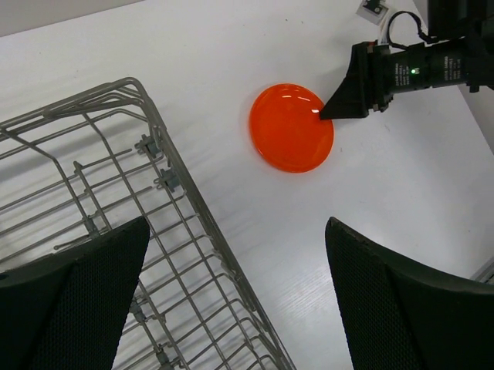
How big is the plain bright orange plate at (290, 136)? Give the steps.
Actual span: about 15.0 cm
Opposite edges: (259, 96), (323, 160)
Span in pixels = sqrt((323 - 259)^2 + (160 - 96)^2) = 91 px
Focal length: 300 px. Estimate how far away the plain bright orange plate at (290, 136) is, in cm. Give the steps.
Depth = focal length * actual span / span in pixels = 300 * 15.0 / 91 = 49.5 cm
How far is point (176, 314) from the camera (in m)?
0.414
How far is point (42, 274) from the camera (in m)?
0.079
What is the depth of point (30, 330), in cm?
6.8
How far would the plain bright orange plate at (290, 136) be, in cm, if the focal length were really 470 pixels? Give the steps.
Depth = focal length * actual span / span in pixels = 470 * 15.0 / 91 = 77.5 cm
